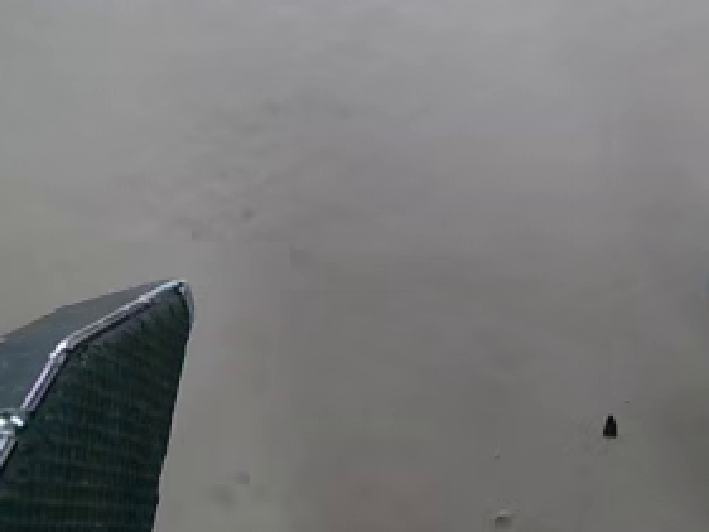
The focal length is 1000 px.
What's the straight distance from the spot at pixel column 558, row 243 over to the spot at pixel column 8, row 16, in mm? Approximately 100 millimeters
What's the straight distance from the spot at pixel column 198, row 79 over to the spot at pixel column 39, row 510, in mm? Approximately 105 millimeters
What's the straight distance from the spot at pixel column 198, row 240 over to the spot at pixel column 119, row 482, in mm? Approximately 64 millimeters
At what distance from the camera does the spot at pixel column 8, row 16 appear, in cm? Approximately 17.1 centimeters
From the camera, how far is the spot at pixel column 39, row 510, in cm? Approximately 7.1 centimeters
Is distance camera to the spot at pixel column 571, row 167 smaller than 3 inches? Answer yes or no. No
